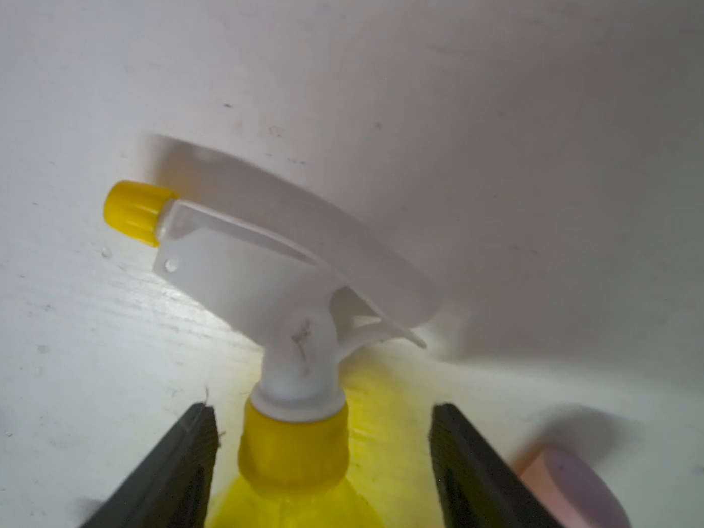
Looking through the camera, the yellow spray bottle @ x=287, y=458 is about 85 mm away.
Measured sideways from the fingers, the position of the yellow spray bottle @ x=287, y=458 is 10 mm left.
